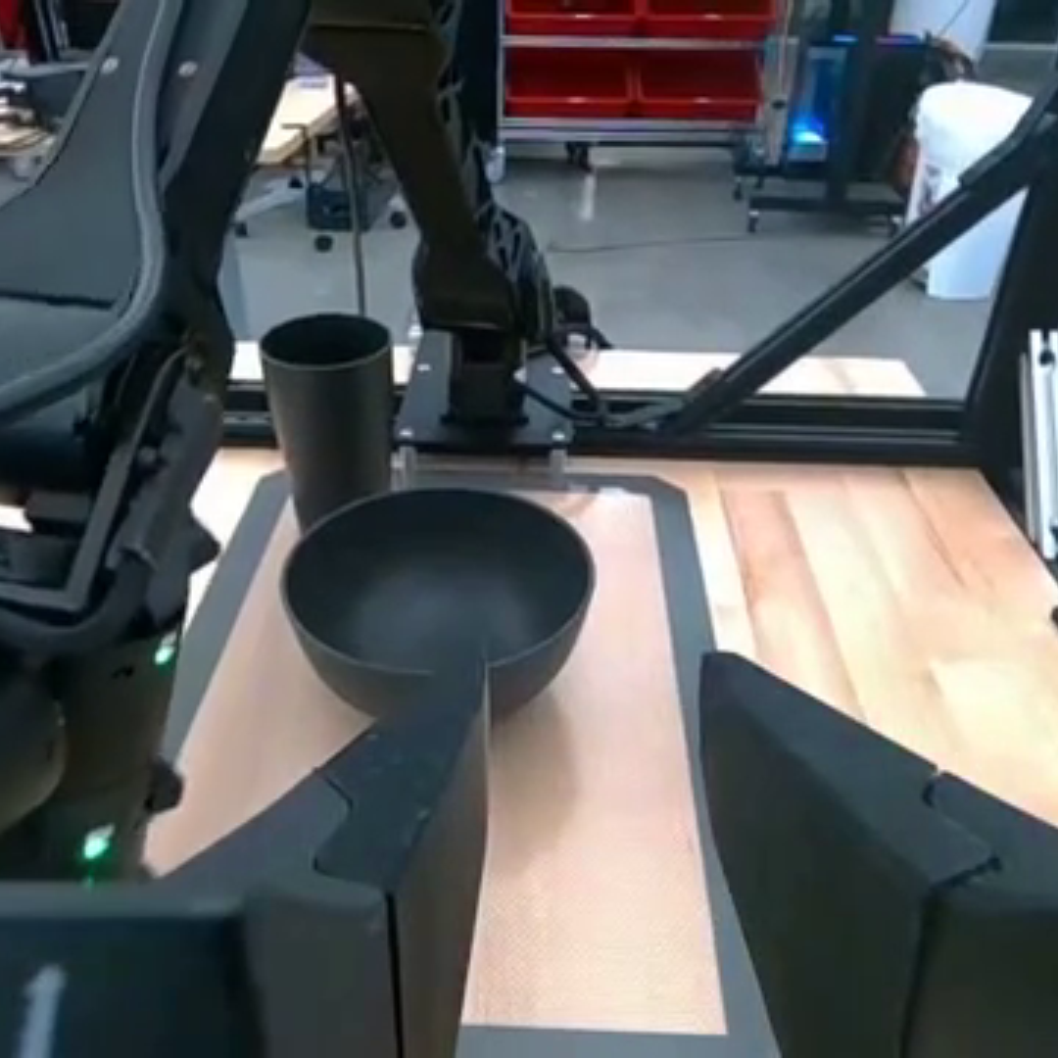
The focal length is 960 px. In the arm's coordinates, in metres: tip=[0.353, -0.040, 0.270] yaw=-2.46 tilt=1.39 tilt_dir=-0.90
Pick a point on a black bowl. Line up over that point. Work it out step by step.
Black bowl: at (436, 571)
Where the gripper would land: below the picture
Offset right in the picture ≈ -0.047 m
Offset up in the picture ≈ 0.358 m
Picture right, in the arm's axes = (cos(yaw), sin(yaw)) = (cos(-2.46), sin(-2.46)) = (-0.777, -0.630)
Picture up, in the arm's axes = (-sin(yaw), cos(yaw)) = (0.630, -0.777)
Move = offset right × picture right + offset up × picture up = -0.047 × (-0.777, -0.630) + 0.358 × (0.630, -0.777) = (0.262, -0.249) m
New position = tip + move = (0.353, -0.040) + (0.262, -0.249) = (0.615, -0.289) m
Length of the move = √(0.262² + (-0.249)²) = 0.361 m
Lined up already (within 0.02 m)? 0.361 ≥ 0.02, so no
